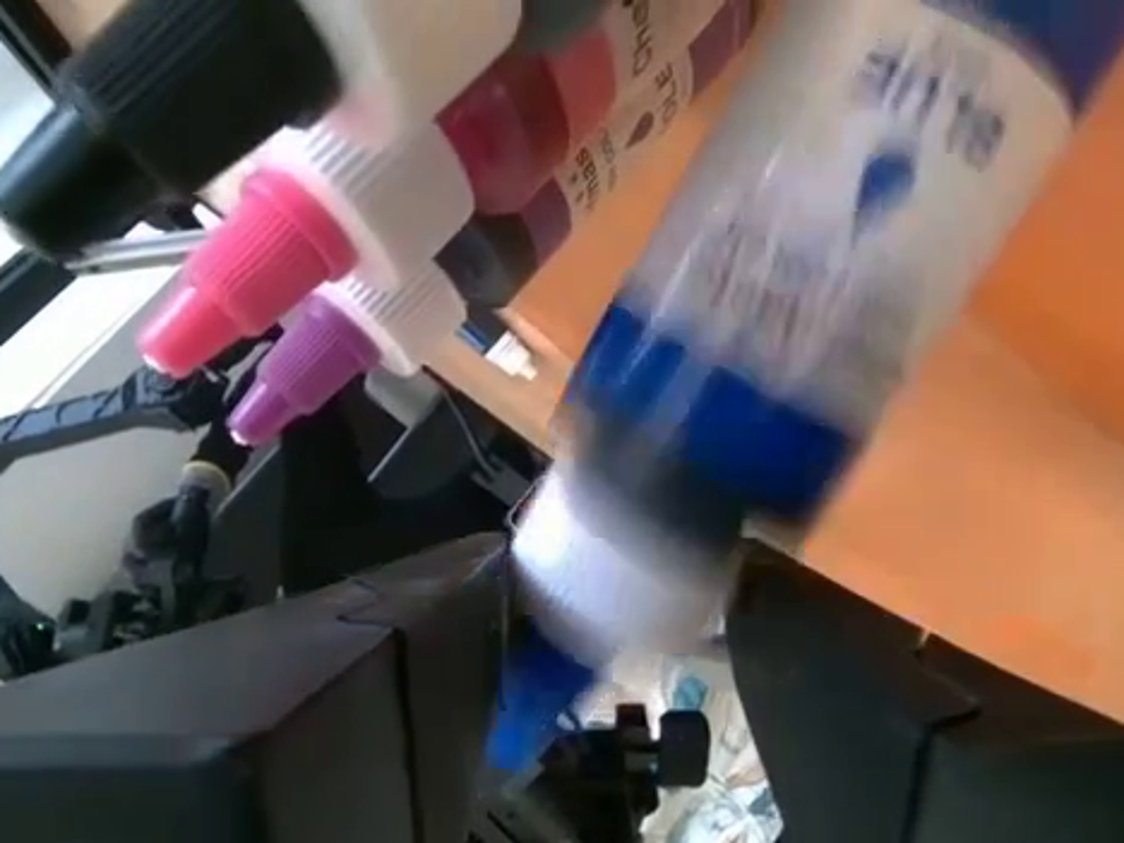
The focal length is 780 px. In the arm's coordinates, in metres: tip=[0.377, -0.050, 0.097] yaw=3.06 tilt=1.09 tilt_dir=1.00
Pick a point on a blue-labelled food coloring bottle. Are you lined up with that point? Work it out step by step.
Blue-labelled food coloring bottle: pixel (800, 265)
Spot straight below the gripper: (1003, 128)
Error right in the picture ≈ -0.006 m
Error up in the picture ≈ 0.044 m, after correcting for the viewing angle (in raw pixels, the point is below the landing spot)
Picture right, in the arm's axes = (cos(yaw), sin(yaw)) = (cos(3.06), sin(3.06)) = (-0.997, 0.082)
Picture up, in the arm's axes = (-sin(yaw), cos(yaw)) = (-0.082, -0.997)
Move = error right × picture right + error up × picture up = -0.006 × (-0.997, 0.082) + 0.044 × (-0.082, -0.997) = (0.002, -0.044) m
New position = tip + move = (0.377, -0.050) + (0.002, -0.044) = (0.379, -0.094) m
Distance to move = √(0.002² + (-0.044)²) = 0.044 m
Lined up (within 0.02 m)? 0.044 ≥ 0.02, so no
